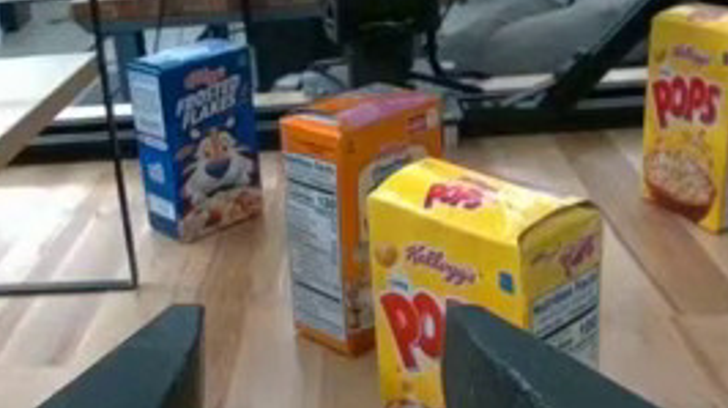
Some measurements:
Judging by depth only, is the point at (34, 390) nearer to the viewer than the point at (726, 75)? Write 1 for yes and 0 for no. 1
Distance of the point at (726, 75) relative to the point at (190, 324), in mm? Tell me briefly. About 498mm, straight-line.
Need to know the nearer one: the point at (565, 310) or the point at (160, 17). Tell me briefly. The point at (565, 310) is the nearer one.
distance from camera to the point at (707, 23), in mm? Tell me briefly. Roughly 541mm.
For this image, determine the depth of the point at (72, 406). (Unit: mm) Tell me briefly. It's about 74mm away.
